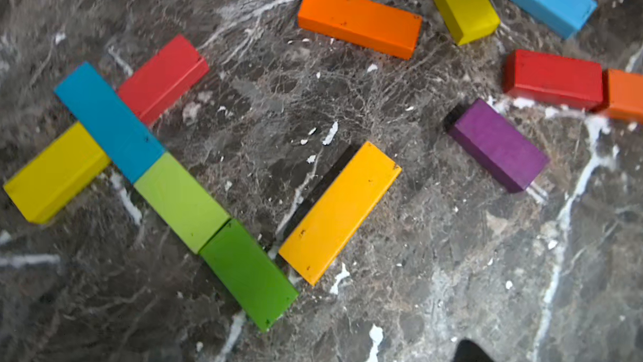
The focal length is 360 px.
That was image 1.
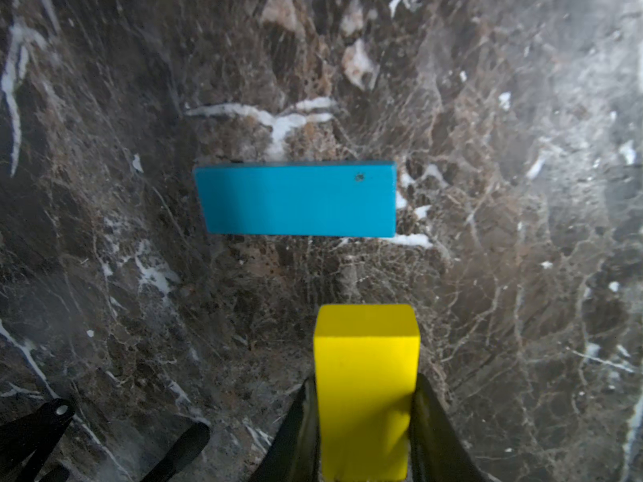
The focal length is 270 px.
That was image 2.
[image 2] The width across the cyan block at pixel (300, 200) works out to 0.030 m.
